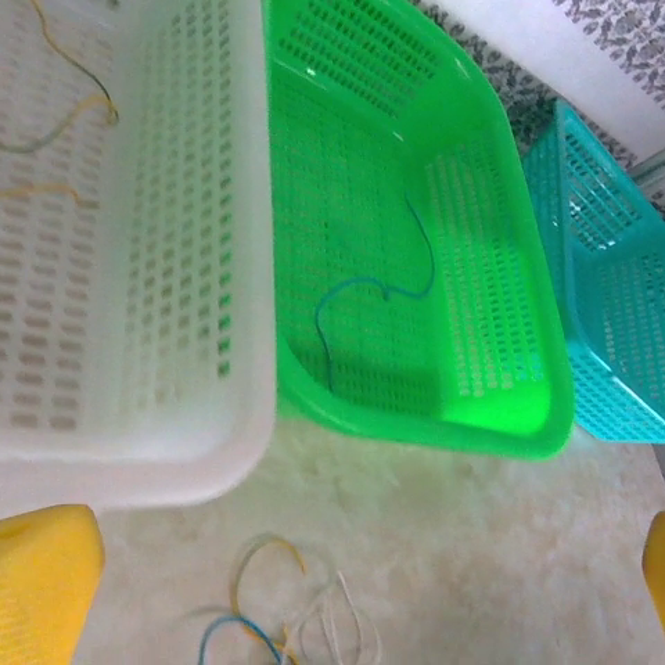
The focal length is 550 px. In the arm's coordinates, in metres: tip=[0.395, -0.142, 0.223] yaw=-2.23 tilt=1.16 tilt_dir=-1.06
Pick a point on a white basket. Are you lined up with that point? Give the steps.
White basket: pixel (104, 335)
Where the gripper would land if lowered vertically: (44, 610)
Gap right in the image: about -0.012 m (measured in the arm's xy plane; from this camera angle, the point appears right of the landing spot)
Gap up in the image: about 0.123 m
Image right, in the arm's axes = (cos(yaw), sin(yaw)) = (cos(-2.23), sin(-2.23)) = (-0.612, -0.790)
Image up, in the arm's axes = (-sin(yaw), cos(yaw)) = (0.790, -0.612)
Move = gap right * image right + gap up * image up = -0.012 * (-0.612, -0.790) + 0.123 * (0.790, -0.612) = (0.105, -0.066) m
Goal = tip + move = (0.395, -0.142) + (0.105, -0.066) = (0.500, -0.208) m
Length of the move = sqrt(0.105^2 + (-0.066)^2) = 0.124 m
Lined up (within 0.02 m)? 0.124 >= 0.02, so no
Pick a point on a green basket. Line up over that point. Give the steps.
Green basket: pixel (421, 335)
Where the gripper would land if lowered vertically: (44, 610)
Gap right in the image: about 0.221 m
Gap up in the image: about 0.218 m
Image right, in the arm's axes = (cos(yaw), sin(yaw)) = (cos(-2.23), sin(-2.23)) = (-0.612, -0.790)
Image up, in the arm's axes = (-sin(yaw), cos(yaw)) = (0.790, -0.612)
Move = gap right * image right + gap up * image up = 0.221 * (-0.612, -0.790) + 0.218 * (0.790, -0.612) = (0.037, -0.308) m
Goal = tip + move = (0.395, -0.142) + (0.037, -0.308) = (0.432, -0.450) m
Length of the move = sqrt(0.037^2 + (-0.308)^2) = 0.310 m
Lined up to begin with (within 0.02 m)? 0.310 >= 0.02, so no
